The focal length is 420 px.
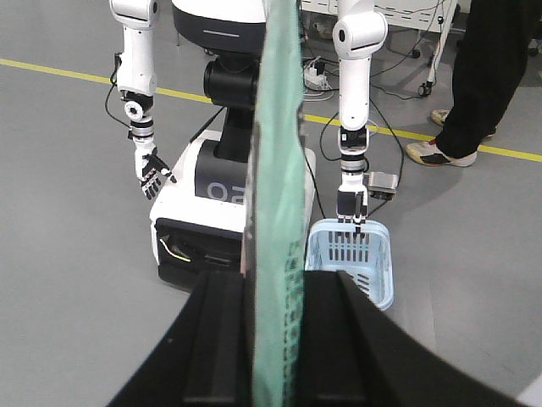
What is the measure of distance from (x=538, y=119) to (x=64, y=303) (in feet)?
8.304

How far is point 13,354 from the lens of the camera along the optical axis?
45.45 inches

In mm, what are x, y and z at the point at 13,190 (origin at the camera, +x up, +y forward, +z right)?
(2, 1637, -1001)

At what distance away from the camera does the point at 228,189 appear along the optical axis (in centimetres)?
120.8

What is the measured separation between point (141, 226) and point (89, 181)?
0.357 metres

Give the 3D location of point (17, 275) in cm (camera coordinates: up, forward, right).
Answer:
(-27.0, 134.7, -81.2)

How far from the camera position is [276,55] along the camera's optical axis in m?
0.086

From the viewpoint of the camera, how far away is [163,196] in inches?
49.11

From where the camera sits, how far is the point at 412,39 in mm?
3103

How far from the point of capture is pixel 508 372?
4.043 ft

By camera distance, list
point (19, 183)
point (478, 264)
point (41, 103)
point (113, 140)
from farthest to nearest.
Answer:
point (41, 103) → point (113, 140) → point (19, 183) → point (478, 264)

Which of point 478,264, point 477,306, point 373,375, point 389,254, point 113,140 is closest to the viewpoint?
point 373,375

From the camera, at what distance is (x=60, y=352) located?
1167 mm

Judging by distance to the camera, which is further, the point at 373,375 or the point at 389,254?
the point at 389,254

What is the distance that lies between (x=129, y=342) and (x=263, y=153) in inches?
49.93

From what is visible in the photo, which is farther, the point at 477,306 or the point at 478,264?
the point at 478,264

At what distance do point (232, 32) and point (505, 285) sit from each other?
1273mm

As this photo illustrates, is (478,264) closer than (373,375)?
No

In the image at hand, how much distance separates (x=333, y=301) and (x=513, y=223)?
1.896 metres

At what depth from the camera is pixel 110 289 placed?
1329 millimetres

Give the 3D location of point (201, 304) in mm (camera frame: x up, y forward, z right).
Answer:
(-27, 97, -16)

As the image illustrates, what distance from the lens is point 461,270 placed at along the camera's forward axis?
4.981 ft

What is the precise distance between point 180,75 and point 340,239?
161.1cm
